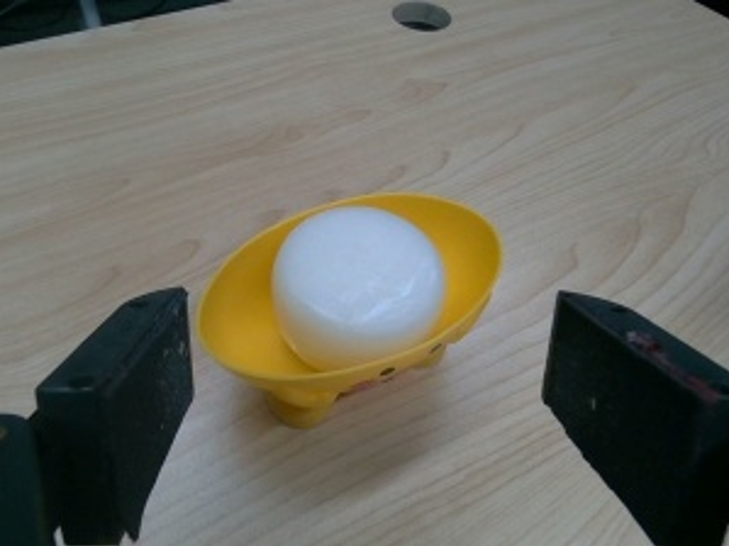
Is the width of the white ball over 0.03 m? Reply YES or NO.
YES
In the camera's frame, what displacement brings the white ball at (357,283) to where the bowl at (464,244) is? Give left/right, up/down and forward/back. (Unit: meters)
0.049 right, 0.017 up, 0.038 forward
